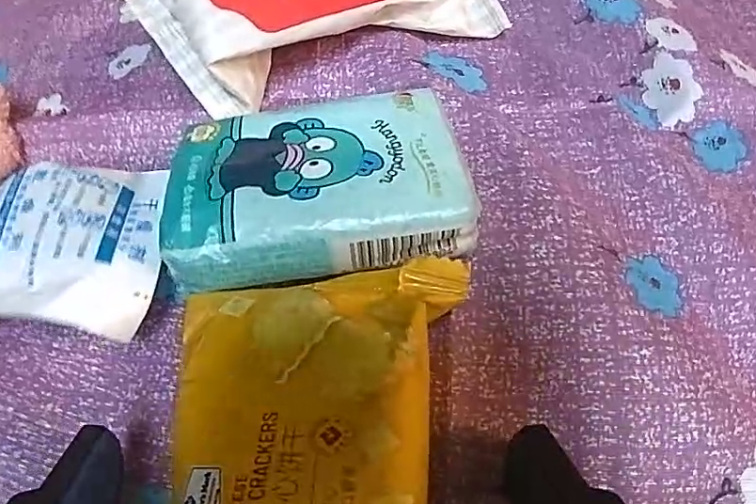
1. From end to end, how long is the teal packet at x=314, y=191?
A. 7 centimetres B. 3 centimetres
A. 7 centimetres
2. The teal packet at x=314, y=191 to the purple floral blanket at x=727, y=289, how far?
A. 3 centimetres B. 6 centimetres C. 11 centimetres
C. 11 centimetres
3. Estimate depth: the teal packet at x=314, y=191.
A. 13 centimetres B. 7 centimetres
A. 13 centimetres
